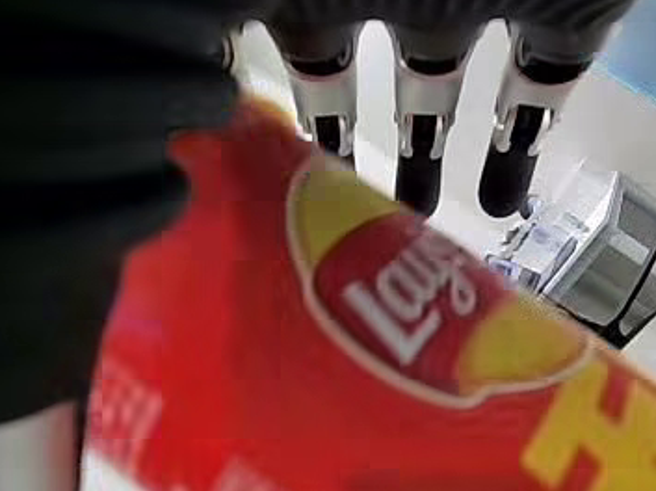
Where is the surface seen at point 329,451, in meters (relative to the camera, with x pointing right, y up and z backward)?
(0.000, -0.028, -0.077)

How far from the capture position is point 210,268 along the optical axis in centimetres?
8.7

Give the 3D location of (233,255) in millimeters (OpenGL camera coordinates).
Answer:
(-14, -2, -88)

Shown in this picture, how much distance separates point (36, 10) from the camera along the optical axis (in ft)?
0.157

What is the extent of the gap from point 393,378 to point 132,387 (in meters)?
0.037

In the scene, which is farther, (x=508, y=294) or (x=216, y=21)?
(x=508, y=294)

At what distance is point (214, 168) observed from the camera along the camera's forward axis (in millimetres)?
94

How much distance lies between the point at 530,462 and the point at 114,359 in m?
0.060

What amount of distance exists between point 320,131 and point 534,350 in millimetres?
101

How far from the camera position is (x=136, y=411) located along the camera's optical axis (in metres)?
0.084

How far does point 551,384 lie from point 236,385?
4.6 centimetres

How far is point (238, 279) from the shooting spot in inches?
3.41

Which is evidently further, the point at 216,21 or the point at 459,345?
the point at 459,345

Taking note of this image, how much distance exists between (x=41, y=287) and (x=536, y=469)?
6.4 centimetres

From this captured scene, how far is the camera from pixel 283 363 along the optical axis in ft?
0.269

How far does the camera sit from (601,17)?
0.291 feet

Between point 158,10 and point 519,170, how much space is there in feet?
0.435

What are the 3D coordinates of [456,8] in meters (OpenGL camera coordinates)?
(0.018, 0.032, -0.084)

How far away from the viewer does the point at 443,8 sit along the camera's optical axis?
84mm

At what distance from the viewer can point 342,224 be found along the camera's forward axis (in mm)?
92
